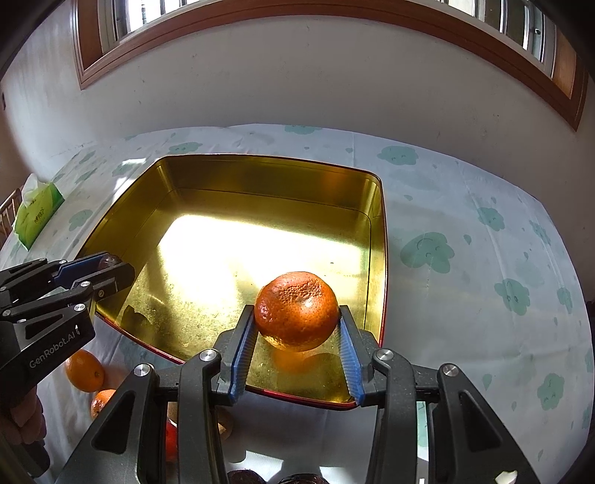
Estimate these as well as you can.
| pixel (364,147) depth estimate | 30.3 cm |
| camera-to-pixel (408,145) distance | 31.1 cm |
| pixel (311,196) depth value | 21.6 cm |
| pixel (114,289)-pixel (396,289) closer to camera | pixel (114,289) |
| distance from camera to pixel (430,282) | 17.2 cm |
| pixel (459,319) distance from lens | 14.9 cm |
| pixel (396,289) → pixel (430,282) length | 3.6 cm |
